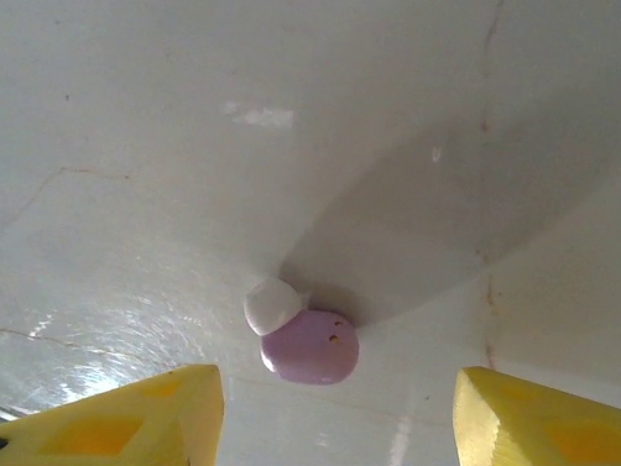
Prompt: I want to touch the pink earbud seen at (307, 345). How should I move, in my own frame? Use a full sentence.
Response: The arm brings its fingertips to the pink earbud seen at (307, 345) by translating the gripper 0.3 inches left, 0.1 inches up and 0.4 inches forward.

